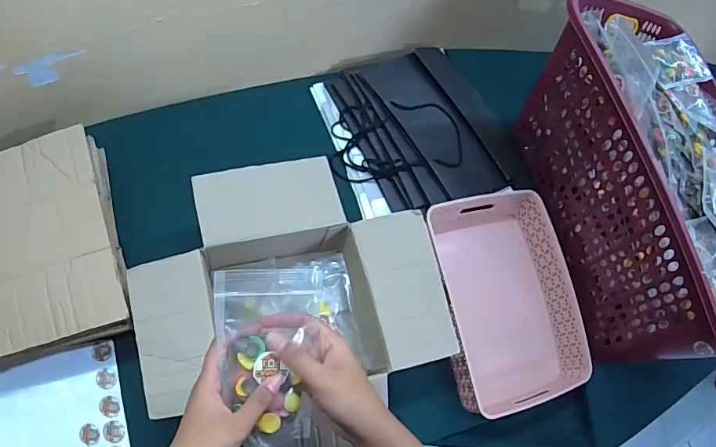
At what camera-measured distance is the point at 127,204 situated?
0.696 metres

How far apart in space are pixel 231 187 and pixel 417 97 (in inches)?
15.55

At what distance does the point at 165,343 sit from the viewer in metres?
0.538

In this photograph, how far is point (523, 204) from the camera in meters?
0.817

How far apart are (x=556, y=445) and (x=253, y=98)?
2.553 ft

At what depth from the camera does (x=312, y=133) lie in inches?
32.71

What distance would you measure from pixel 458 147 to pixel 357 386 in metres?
0.524

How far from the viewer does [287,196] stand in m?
0.637

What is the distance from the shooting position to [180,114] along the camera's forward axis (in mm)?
787

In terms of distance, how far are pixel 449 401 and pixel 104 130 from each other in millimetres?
712

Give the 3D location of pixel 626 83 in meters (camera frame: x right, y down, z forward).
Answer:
(0.382, -0.195, 0.568)

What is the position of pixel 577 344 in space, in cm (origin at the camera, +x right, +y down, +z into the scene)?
(37.8, 18.0, 72.7)

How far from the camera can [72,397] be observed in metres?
0.558

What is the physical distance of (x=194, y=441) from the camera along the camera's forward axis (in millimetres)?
359

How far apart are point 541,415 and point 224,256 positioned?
1.753ft

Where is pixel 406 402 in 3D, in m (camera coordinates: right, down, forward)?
(0.079, 0.251, 0.659)

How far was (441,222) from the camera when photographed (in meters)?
0.741
